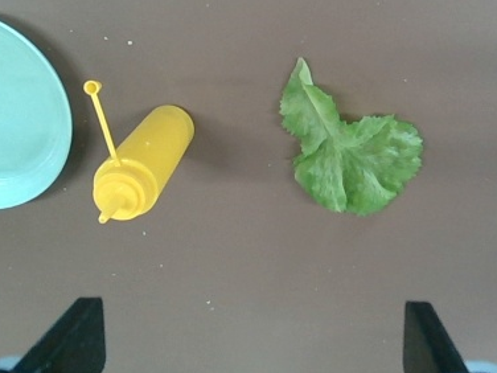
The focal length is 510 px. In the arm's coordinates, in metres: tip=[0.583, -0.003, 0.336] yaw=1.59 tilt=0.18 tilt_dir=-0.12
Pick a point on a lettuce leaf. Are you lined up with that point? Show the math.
Lettuce leaf: pixel (356, 167)
Spot straight below the gripper: (287, 85)
Error right in the picture ≈ 0.067 m
Error up in the picture ≈ -0.081 m
Picture right, in the arm's axes = (cos(yaw), sin(yaw)) = (cos(1.59), sin(1.59)) = (-0.019, 1.000)
Picture up, in the arm's axes = (-sin(yaw), cos(yaw)) = (-1.000, -0.019)
Move = error right * picture right + error up * picture up = 0.067 * (-0.019, 1.000) + (-0.081) * (-1.000, -0.019) = (0.080, 0.069) m
New position = tip + move = (0.583, -0.003) + (0.080, 0.069) = (0.663, 0.066) m
Distance to move = sqrt(0.080^2 + 0.069^2) = 0.106 m
Lined up (within 0.02 m)? 0.106 >= 0.02, so no
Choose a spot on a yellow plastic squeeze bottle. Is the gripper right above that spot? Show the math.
Yellow plastic squeeze bottle: pixel (128, 180)
Spot straight below the gripper: (287, 85)
Error right in the picture ≈ -0.107 m
Error up in the picture ≈ -0.036 m
Picture right, in the arm's axes = (cos(yaw), sin(yaw)) = (cos(1.59), sin(1.59)) = (-0.019, 1.000)
Picture up, in the arm's axes = (-sin(yaw), cos(yaw)) = (-1.000, -0.019)
Move = error right * picture right + error up * picture up = -0.107 * (-0.019, 1.000) + (-0.036) * (-1.000, -0.019) = (0.038, -0.106) m
New position = tip + move = (0.583, -0.003) + (0.038, -0.106) = (0.621, -0.109) m
Distance to move = sqrt(0.038^2 + (-0.106)^2) = 0.113 m
Lined up (within 0.02 m)? 0.113 >= 0.02, so no
